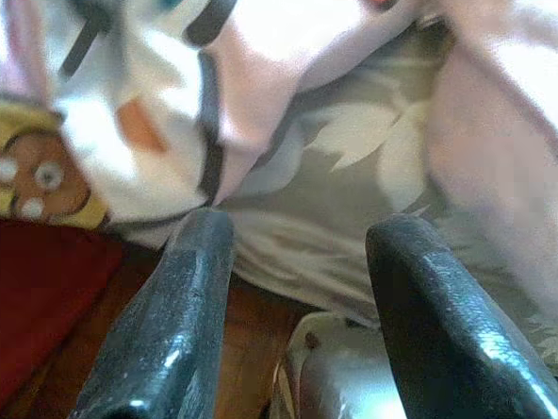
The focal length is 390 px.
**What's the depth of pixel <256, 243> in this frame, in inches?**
10 in

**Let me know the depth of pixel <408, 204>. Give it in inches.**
8 in

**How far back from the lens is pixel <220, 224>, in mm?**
89 mm

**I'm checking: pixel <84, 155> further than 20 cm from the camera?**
nope

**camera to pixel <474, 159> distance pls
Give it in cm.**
16 cm

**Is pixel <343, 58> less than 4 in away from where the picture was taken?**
nope

